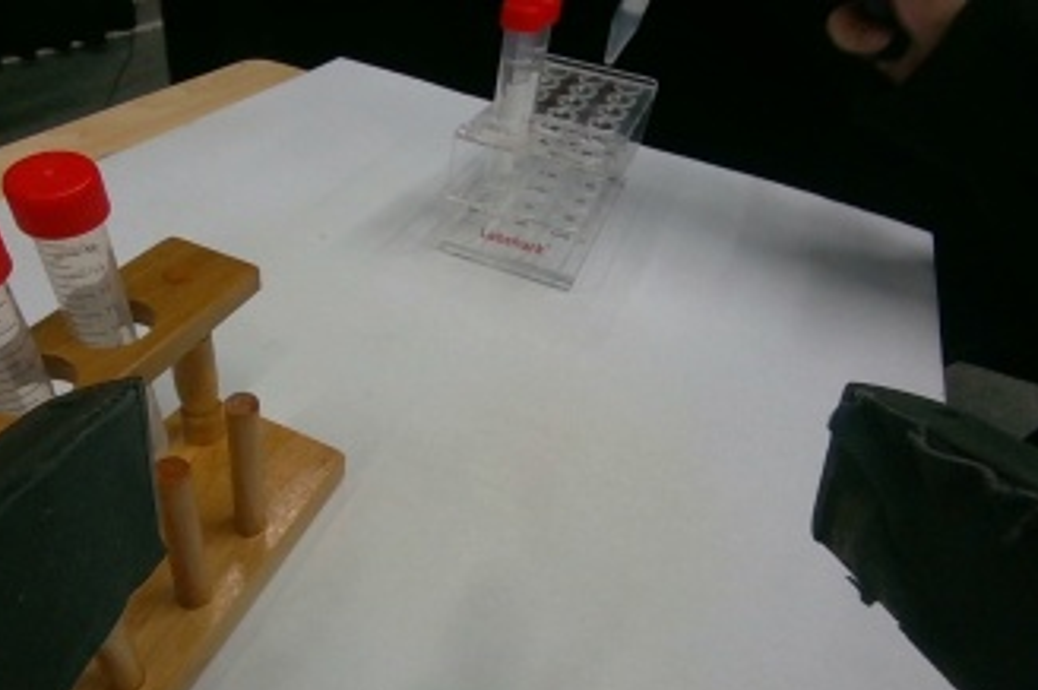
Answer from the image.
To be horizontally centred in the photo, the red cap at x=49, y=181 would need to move right.
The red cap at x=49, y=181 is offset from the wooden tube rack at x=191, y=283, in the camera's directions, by 0.01 m left, 0.01 m up and 0.05 m back.
